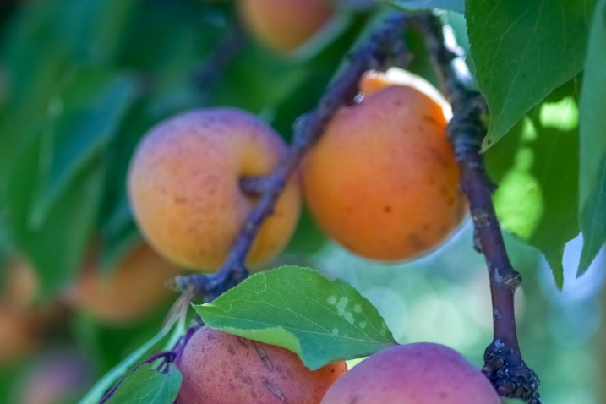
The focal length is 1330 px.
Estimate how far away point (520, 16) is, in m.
0.35
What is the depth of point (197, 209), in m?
0.42
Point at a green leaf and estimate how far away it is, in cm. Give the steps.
Position in the image: (300, 314)
Opposite edges: (193, 306), (391, 335)
Size in the image = sqrt((391 - 193)^2 + (335 - 306)^2) = 200 px
Physical size ≈ 5.3 cm
Depth = focal length * physical size / size in the image = 1330 * 5.3 / 200 = 35.2 cm
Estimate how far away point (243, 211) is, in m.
0.42
